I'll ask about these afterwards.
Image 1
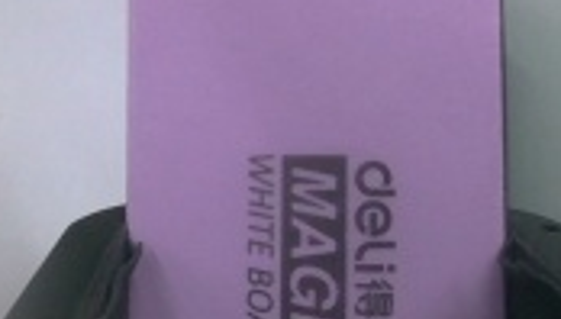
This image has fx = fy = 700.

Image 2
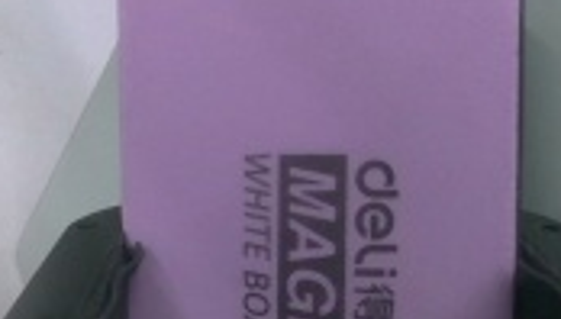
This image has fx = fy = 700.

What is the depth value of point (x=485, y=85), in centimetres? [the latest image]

Measured from the camera, point (x=485, y=85) is 8.5 centimeters away.

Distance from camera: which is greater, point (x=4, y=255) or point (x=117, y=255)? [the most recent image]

Comparing how far point (x=4, y=255) and point (x=117, y=255) are from the camera, the farther is point (x=4, y=255).

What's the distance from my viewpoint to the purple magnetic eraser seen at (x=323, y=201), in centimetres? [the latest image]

Measured from the camera, the purple magnetic eraser seen at (x=323, y=201) is 8.7 centimeters away.

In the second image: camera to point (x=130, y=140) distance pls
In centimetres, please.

From the lens, point (x=130, y=140) is about 9.1 centimeters away.

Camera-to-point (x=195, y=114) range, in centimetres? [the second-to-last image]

Point (x=195, y=114) lies at roughly 9.2 centimeters from the camera.

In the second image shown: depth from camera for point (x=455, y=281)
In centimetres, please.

The camera is separated from point (x=455, y=281) by 8.5 centimeters.

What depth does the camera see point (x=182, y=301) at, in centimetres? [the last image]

Point (x=182, y=301) sits 8.8 centimeters from the camera.

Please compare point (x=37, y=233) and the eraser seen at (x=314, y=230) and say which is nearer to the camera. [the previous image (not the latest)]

Of point (x=37, y=233) and the eraser seen at (x=314, y=230), nearest the camera position is the eraser seen at (x=314, y=230).

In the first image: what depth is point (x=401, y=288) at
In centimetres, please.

Relative to the camera, point (x=401, y=288) sits at a depth of 8.8 centimeters.

